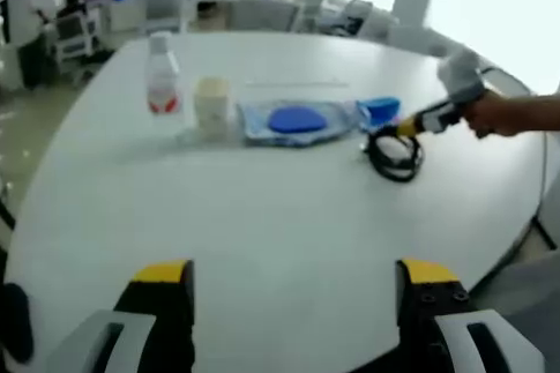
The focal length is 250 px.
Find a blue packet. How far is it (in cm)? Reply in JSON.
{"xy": [299, 119], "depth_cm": 43.2}
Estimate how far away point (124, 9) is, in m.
2.90
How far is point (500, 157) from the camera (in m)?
0.51
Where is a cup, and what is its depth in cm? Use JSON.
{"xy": [211, 103], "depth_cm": 33.7}
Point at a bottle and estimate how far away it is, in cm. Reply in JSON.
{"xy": [162, 81], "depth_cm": 28.4}
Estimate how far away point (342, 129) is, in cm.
43.2
